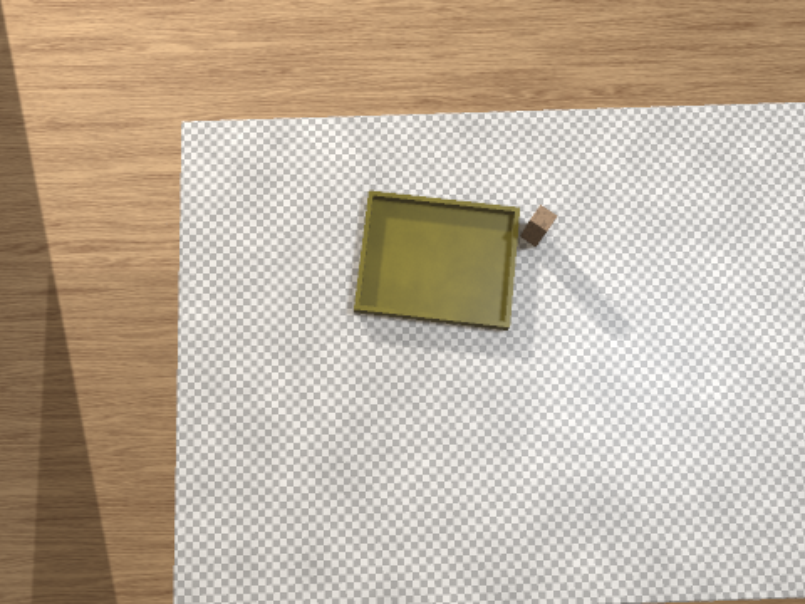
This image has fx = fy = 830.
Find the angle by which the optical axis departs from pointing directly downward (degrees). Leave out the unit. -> 12
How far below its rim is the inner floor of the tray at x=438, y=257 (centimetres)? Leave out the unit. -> 1.5
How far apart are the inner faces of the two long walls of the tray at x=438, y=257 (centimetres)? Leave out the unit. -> 14.4
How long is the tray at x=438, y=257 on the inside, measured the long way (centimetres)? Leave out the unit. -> 18.1
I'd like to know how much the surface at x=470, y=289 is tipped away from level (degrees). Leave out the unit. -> 0
